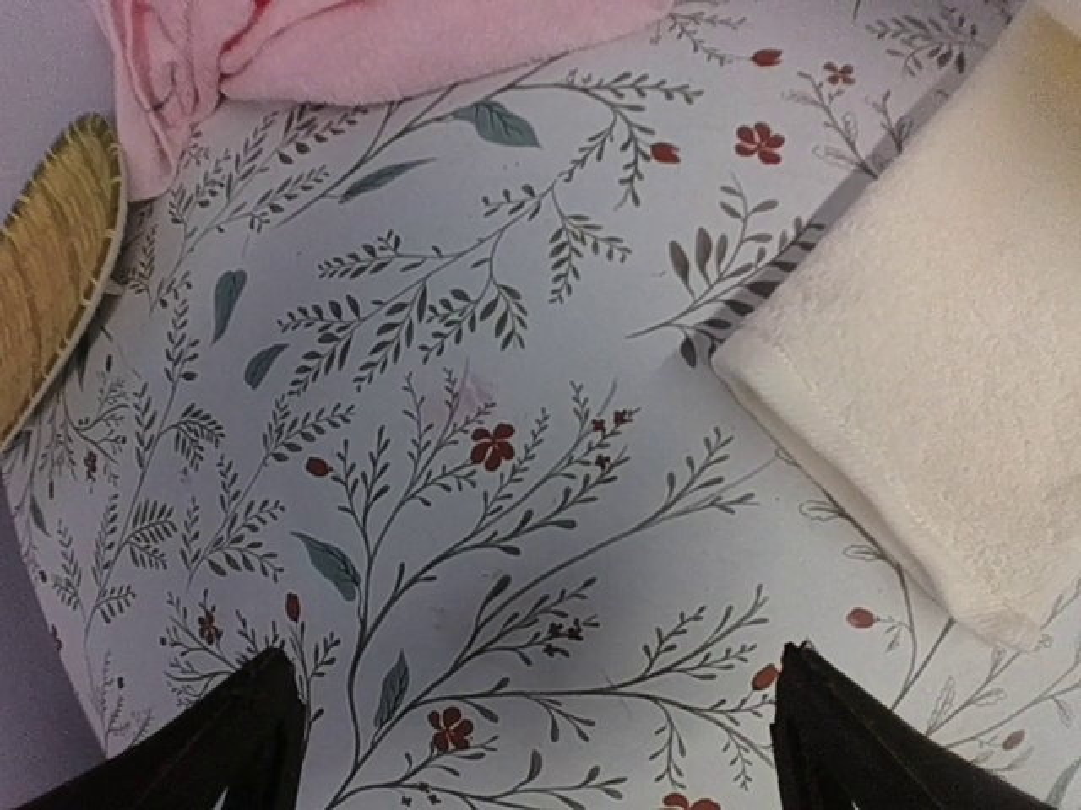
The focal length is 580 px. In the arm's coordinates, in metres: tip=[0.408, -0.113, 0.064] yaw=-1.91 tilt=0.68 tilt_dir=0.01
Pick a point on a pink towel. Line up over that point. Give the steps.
Pink towel: pixel (186, 51)
Going straight down, the gripper lands at: (595, 622)
Gap right in the picture ≈ -0.171 m
Gap up in the picture ≈ 0.225 m
Picture right, in the arm's axes = (cos(yaw), sin(yaw)) = (cos(-1.91), sin(-1.91)) = (-0.333, -0.943)
Picture up, in the arm's axes = (-sin(yaw), cos(yaw)) = (0.943, -0.333)
Move = gap right · picture right + gap up · picture up = -0.171 · (-0.333, -0.943) + 0.225 · (0.943, -0.333) = (0.269, 0.086) m
Goal = tip + move = (0.408, -0.113) + (0.269, 0.086) = (0.677, -0.027) m
Distance to move = √(0.269² + 0.086²) = 0.282 m
Lined up already (within 0.02 m)? 0.282 ≥ 0.02, so no
